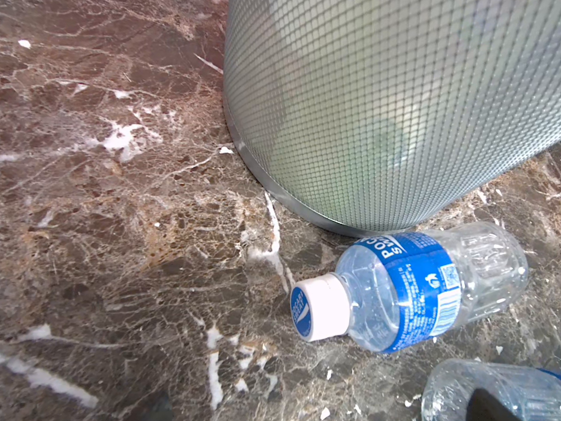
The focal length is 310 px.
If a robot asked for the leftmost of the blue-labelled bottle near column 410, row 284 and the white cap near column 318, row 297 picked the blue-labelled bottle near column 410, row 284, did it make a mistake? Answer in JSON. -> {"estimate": "yes"}
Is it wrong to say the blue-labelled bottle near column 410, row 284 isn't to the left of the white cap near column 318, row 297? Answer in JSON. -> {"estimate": "no"}
